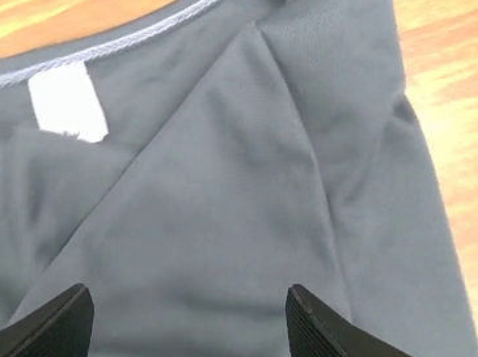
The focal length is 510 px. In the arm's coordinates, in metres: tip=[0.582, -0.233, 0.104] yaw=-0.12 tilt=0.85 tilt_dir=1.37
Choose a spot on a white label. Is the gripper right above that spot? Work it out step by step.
White label: pixel (63, 94)
Where the gripper would land: (178, 270)
Offset right in the image ≈ -0.046 m
Offset up in the image ≈ 0.072 m
Image right, in the arm's axes = (cos(yaw), sin(yaw)) = (cos(-0.12), sin(-0.12)) = (0.993, -0.120)
Image up, in the arm's axes = (-sin(yaw), cos(yaw)) = (0.120, 0.993)
Move = offset right * image right + offset up * image up = -0.046 * (0.993, -0.120) + 0.072 * (0.120, 0.993) = (-0.037, 0.077) m
New position = tip + move = (0.582, -0.233) + (-0.037, 0.077) = (0.545, -0.156) m
Length of the move = sqrt((-0.037)^2 + 0.077^2) = 0.085 m
Lined up (within 0.02 m)? 0.085 >= 0.02, so no
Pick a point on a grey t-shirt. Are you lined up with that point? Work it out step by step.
Grey t-shirt: pixel (261, 165)
Where the gripper would land: (178, 270)
Offset right in the image ≈ 0.035 m
Offset up in the image ≈ 0.045 m
Image right, in the arm's axes = (cos(yaw), sin(yaw)) = (cos(-0.12), sin(-0.12)) = (0.993, -0.120)
Image up, in the arm's axes = (-sin(yaw), cos(yaw)) = (0.120, 0.993)
Move = offset right * image right + offset up * image up = 0.035 * (0.993, -0.120) + 0.045 * (0.120, 0.993) = (0.040, 0.040) m
New position = tip + move = (0.582, -0.233) + (0.040, 0.040) = (0.622, -0.193) m
Length of the move = sqrt(0.040^2 + 0.040^2) = 0.057 m
Lined up (within 0.02 m)? 0.057 >= 0.02, so no
